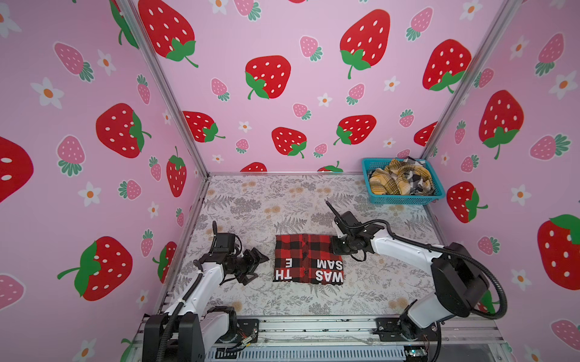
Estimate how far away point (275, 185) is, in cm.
118.3
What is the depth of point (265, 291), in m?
0.843
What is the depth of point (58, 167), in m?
0.509
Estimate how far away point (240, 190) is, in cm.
115.6
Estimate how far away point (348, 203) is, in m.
1.107
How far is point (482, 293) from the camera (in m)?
0.461
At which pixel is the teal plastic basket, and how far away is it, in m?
(368, 164), 1.174 m
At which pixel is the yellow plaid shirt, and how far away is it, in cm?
(410, 176), 107.0 cm
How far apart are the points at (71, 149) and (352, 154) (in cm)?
105.7
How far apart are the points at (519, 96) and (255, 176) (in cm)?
110.1
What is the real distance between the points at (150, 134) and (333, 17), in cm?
76.5
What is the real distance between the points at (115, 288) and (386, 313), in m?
0.885
